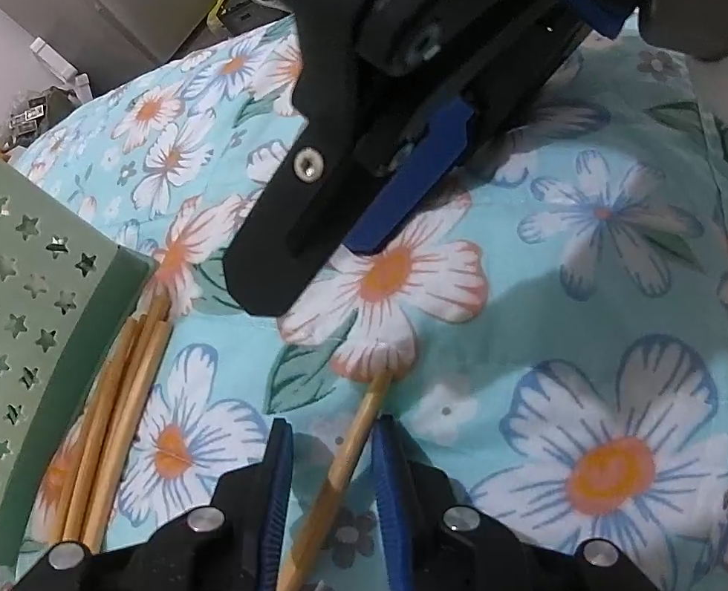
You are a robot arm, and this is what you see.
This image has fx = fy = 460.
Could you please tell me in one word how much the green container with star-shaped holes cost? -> Unknown
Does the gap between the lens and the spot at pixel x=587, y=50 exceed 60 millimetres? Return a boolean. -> True
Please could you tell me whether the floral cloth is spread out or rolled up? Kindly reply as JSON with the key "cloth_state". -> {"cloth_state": "spread out"}
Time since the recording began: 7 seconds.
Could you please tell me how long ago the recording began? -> 7 seconds ago
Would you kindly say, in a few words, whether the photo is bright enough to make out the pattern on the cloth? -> Yes, it's bright enough.
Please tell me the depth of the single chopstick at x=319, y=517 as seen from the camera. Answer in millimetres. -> 105
